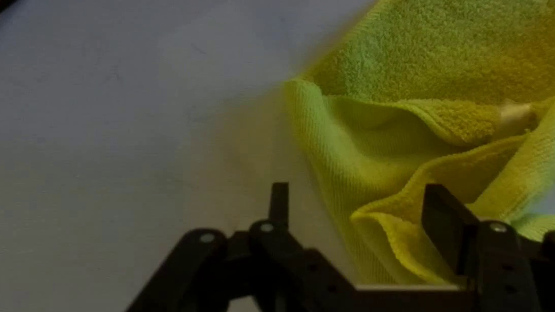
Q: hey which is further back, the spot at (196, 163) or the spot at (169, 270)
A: spot at (196, 163)
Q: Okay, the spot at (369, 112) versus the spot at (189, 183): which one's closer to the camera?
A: spot at (369, 112)
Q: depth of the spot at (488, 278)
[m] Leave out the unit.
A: 0.089
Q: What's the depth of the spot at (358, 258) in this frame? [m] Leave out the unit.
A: 0.234
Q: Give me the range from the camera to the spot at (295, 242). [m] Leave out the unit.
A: 0.112
